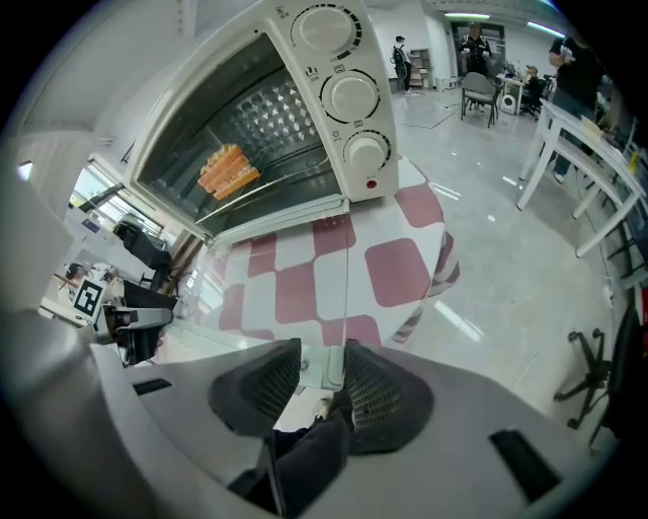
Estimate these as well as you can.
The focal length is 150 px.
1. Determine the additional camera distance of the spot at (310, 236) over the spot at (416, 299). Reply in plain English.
The depth of the spot at (310, 236) minus the depth of the spot at (416, 299) comes out to 9 cm.
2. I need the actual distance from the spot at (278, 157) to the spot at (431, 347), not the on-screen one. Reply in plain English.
A straight line from the spot at (278, 157) to the spot at (431, 347) would be 111 cm long.
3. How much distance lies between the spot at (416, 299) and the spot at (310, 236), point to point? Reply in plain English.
The direct distance between the spot at (416, 299) and the spot at (310, 236) works out to 18 cm.
